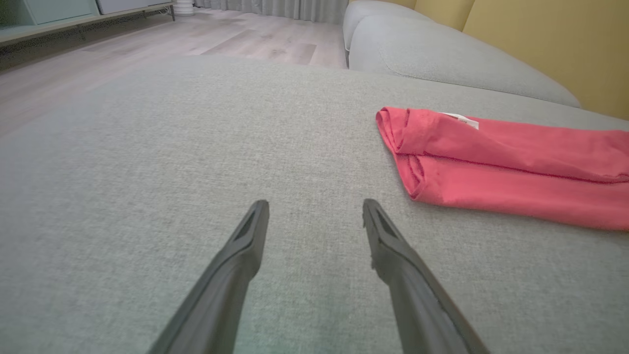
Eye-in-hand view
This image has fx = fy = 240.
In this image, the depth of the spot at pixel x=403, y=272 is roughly 2.8 in.
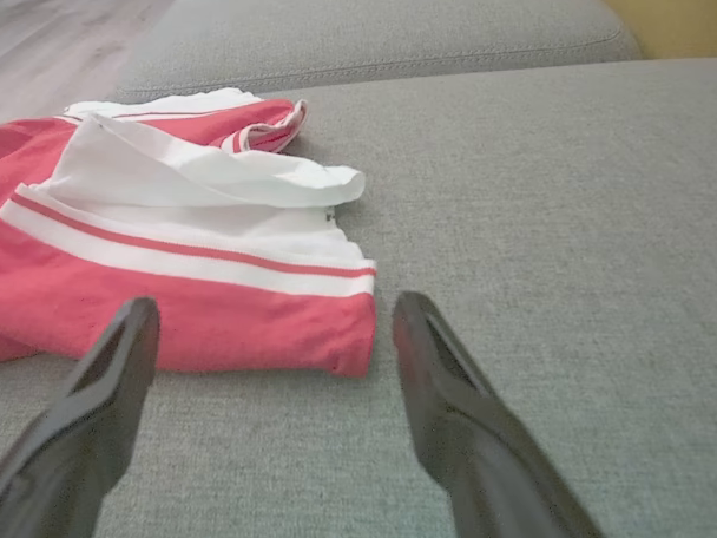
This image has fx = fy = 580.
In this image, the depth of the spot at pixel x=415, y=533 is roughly 6.1 in.
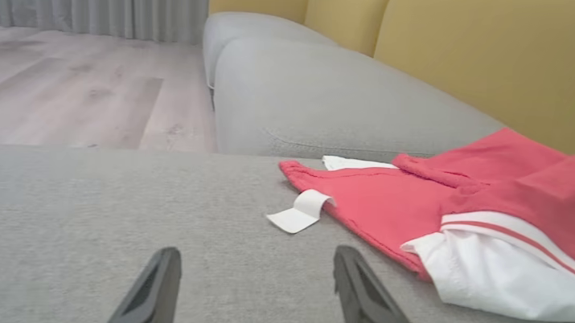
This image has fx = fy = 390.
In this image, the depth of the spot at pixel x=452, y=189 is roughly 14.2 in.
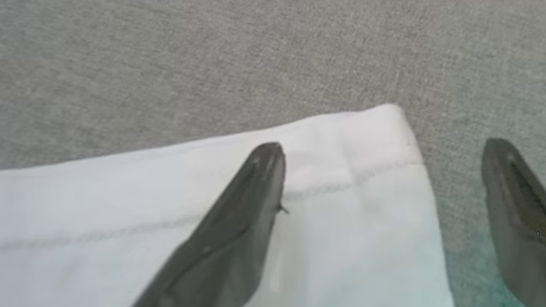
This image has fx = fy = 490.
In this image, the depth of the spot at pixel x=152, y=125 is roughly 4.8 in.
